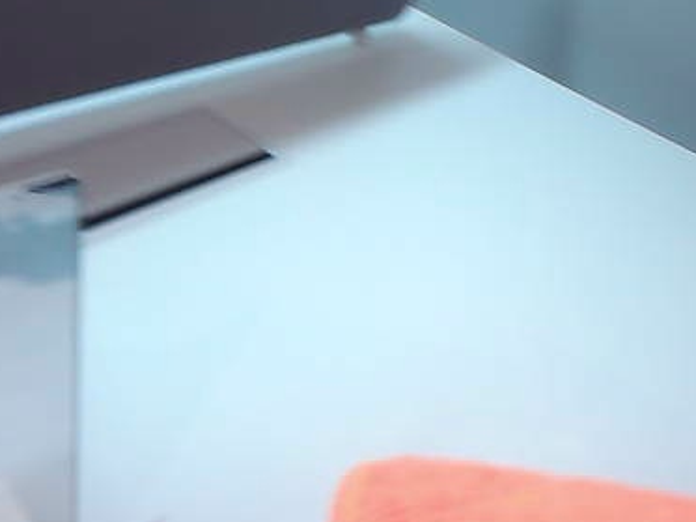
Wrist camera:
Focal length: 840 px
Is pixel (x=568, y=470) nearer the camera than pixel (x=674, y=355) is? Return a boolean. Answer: true
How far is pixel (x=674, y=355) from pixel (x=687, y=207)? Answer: 12 inches
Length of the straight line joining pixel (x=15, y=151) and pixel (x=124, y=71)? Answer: 5 inches
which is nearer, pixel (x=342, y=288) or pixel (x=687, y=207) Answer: pixel (x=342, y=288)
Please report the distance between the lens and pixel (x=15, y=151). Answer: 28 inches
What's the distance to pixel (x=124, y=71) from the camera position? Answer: 31 inches
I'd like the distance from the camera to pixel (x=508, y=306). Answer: 27 inches
